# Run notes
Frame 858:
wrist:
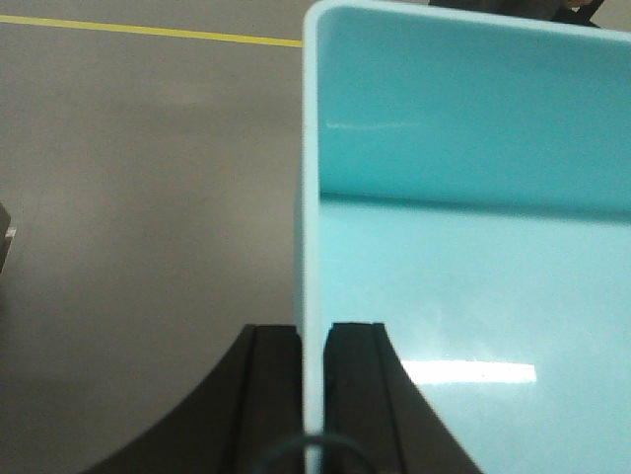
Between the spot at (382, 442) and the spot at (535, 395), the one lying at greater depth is the spot at (535, 395).
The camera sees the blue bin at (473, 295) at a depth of 232 millimetres.
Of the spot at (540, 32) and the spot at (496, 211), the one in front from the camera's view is the spot at (540, 32).
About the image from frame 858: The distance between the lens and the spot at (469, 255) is 258 millimetres.
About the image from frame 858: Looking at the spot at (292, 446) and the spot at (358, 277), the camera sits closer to the spot at (292, 446).
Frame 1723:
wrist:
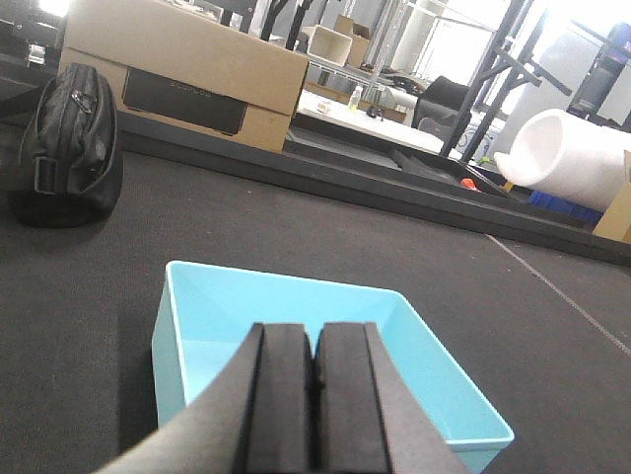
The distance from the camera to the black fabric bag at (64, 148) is 657 millimetres.
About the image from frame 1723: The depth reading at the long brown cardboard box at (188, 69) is 1025 millimetres.
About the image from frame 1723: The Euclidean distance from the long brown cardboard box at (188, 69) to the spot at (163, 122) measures 123 millimetres.
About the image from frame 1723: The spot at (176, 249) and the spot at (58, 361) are 286 millimetres apart.
